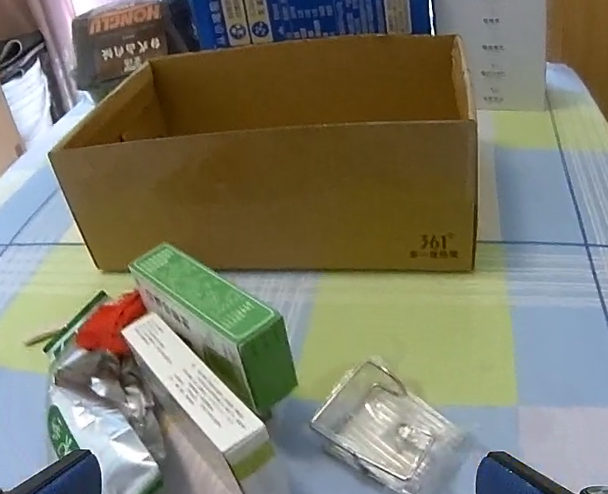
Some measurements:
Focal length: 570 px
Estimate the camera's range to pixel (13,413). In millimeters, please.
360mm.

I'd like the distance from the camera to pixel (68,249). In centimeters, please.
52.2cm.

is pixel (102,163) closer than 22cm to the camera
No.

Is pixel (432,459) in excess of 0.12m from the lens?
Yes.

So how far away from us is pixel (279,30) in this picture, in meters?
0.612m.

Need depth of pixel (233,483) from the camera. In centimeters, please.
26.6cm.

